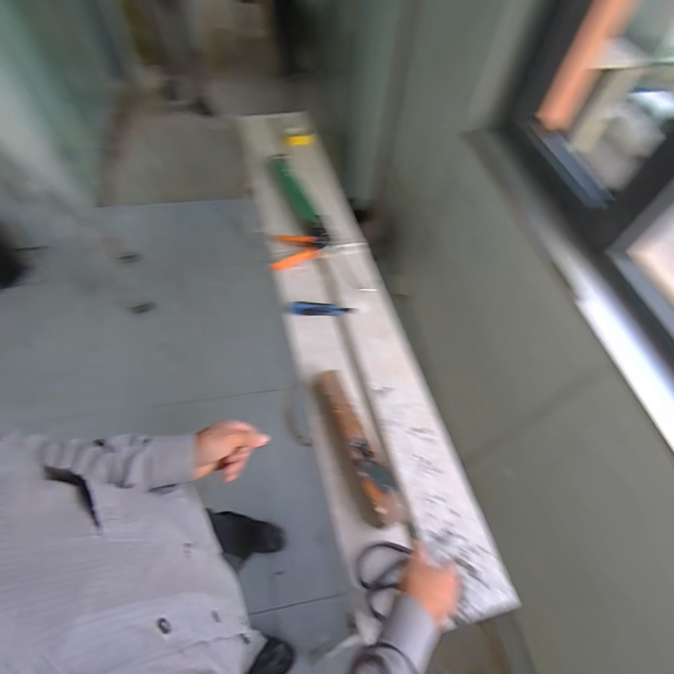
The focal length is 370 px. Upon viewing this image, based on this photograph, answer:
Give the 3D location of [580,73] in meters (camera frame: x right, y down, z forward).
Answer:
(0.711, -0.771, 1.067)

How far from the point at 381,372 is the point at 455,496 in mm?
288

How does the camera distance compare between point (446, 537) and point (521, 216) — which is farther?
point (521, 216)

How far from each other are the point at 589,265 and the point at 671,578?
3.866ft

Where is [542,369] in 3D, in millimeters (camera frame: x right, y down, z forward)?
(974, 153, 1728)

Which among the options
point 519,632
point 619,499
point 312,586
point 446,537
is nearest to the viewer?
point 446,537

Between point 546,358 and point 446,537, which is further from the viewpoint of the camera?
point 546,358

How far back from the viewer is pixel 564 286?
1.567m

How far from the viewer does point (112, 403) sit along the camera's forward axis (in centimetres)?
168.7

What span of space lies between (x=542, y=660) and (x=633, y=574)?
47.3 cm

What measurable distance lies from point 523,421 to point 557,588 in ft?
2.256

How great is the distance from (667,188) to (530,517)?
1531mm

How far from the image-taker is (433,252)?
1.760 meters

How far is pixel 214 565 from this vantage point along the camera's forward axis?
392mm

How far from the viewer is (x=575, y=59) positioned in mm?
998

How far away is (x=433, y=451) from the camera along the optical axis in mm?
733

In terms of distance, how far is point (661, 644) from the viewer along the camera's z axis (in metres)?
1.197

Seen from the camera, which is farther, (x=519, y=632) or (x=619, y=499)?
(x=619, y=499)

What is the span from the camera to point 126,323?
1728mm

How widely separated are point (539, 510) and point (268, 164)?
1.884m

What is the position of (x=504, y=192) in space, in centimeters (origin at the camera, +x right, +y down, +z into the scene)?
(65.6, -56.8, 143.2)

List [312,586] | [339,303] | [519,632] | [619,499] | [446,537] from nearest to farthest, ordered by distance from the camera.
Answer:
[446,537] → [339,303] → [312,586] → [519,632] → [619,499]

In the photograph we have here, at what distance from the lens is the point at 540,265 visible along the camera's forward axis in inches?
61.80
